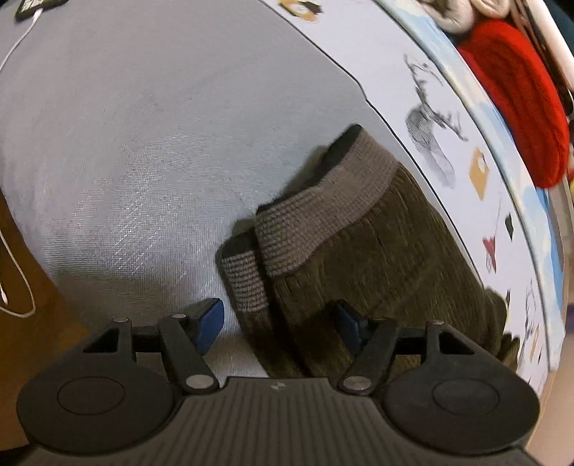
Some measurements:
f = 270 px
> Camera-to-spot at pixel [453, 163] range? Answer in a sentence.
I'd estimate 33.2 centimeters.
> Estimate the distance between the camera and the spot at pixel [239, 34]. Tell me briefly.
Roughly 21.2 centimeters from the viewpoint.
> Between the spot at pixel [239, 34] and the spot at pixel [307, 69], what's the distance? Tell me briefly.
Straight line: 8.1 centimeters.
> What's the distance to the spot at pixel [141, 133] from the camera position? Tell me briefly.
16.6 centimeters or so.
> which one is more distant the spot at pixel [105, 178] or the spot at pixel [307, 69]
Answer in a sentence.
My answer is the spot at pixel [307, 69].
